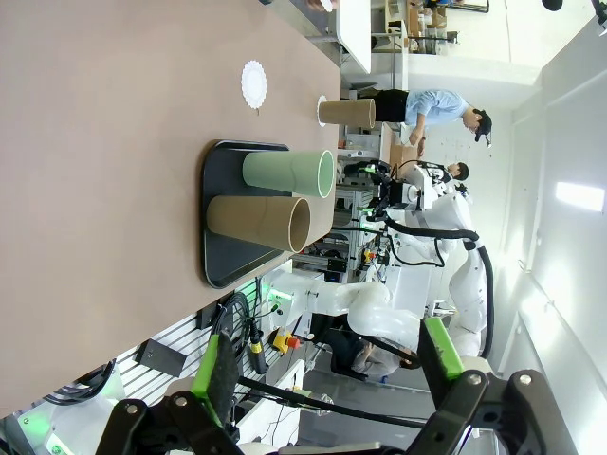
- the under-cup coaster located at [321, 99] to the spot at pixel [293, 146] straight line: 9.7 inches
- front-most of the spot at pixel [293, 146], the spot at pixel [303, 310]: the spot at pixel [293, 146]
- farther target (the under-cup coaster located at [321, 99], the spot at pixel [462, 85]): the spot at pixel [462, 85]
